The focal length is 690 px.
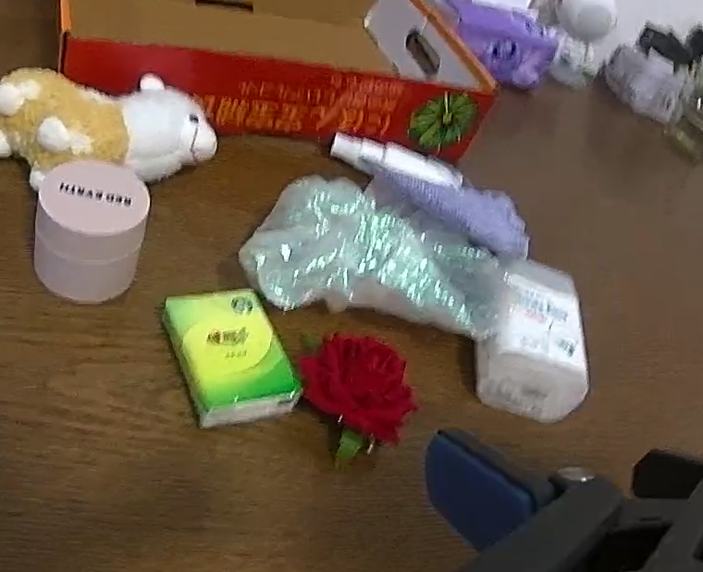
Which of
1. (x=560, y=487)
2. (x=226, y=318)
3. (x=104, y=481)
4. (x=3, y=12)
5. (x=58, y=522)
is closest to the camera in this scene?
(x=560, y=487)

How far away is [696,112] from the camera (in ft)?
2.729

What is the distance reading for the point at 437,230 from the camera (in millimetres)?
381

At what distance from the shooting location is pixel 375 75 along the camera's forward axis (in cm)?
47.0

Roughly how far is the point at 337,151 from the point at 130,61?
0.159m

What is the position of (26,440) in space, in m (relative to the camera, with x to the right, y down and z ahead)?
(-0.138, 0.068, 0.269)

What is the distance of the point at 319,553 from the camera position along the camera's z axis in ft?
0.949

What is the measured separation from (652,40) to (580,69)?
13.5 cm

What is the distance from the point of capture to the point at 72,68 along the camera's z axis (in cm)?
38.9

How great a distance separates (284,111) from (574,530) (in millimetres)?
424

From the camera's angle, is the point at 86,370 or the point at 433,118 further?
the point at 433,118

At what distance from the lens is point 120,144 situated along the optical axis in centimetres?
35.7

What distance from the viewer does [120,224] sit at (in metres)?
0.308

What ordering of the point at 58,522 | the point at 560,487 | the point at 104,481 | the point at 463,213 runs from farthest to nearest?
the point at 463,213
the point at 104,481
the point at 58,522
the point at 560,487

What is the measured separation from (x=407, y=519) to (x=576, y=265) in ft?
0.951

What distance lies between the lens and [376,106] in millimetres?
493

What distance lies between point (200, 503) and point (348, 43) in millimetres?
499

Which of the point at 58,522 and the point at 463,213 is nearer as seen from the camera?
the point at 58,522

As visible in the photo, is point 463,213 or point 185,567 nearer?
point 185,567

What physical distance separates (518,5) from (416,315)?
1.639 ft

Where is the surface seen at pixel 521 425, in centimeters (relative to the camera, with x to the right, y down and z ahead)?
(10.0, 8.0, 38.8)

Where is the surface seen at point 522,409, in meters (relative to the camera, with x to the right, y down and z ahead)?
(0.101, 0.071, 0.392)

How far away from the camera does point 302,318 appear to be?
38.1cm
